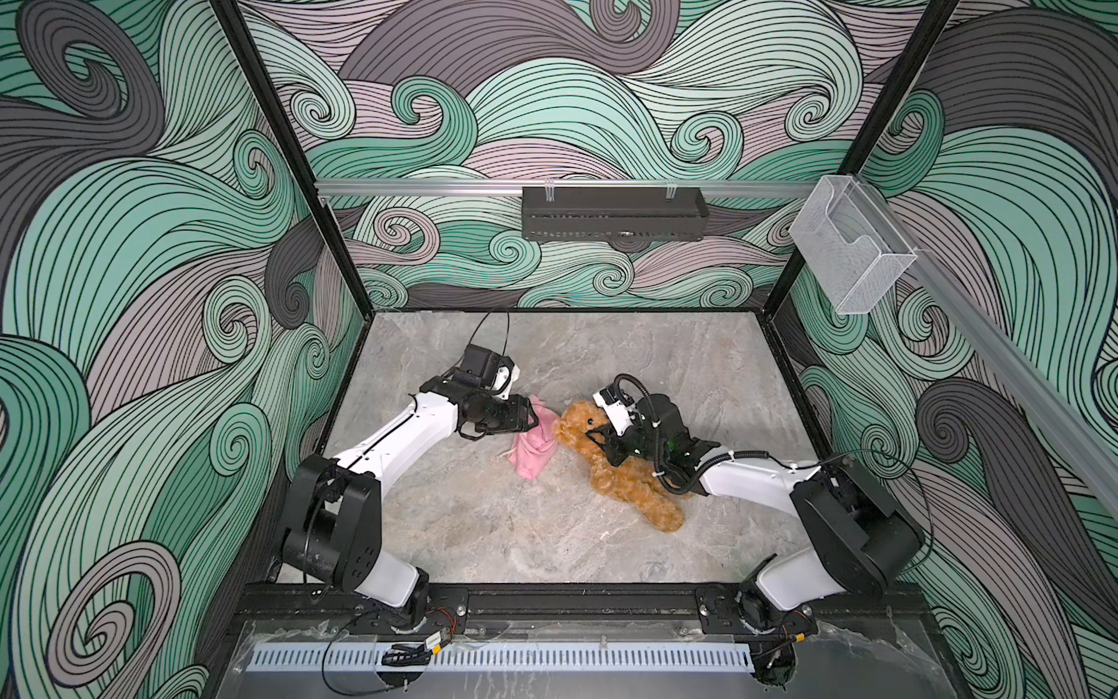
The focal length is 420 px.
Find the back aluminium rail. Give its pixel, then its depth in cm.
(665, 187), 95.2 cm
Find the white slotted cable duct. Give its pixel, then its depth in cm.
(265, 659), 70.8 cm
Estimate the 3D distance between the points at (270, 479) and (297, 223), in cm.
54.7
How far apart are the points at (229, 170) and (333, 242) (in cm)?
32.5
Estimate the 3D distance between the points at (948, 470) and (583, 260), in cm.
84.8
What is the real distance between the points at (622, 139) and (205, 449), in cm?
97.0
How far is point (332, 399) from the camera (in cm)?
108.6
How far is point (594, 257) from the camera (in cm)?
112.3
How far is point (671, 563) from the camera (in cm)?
80.5
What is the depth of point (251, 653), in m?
0.709
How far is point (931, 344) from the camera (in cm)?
75.4
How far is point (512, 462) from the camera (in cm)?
92.2
